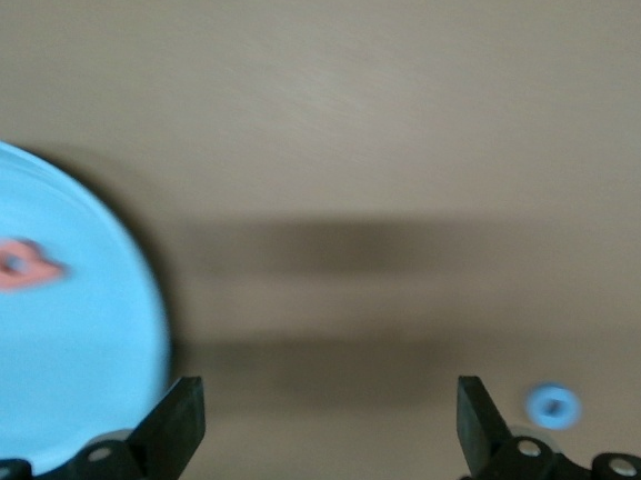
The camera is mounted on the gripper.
**Question:** The blue plate near (67, 319) on the left side of the tool? Answer yes or no.
**Answer:** yes

**Question:** What's the along-axis gap between the gripper tips and the blue plate near (67, 319)? (Unit: cm) Roughly is fine.
**Answer:** 6 cm

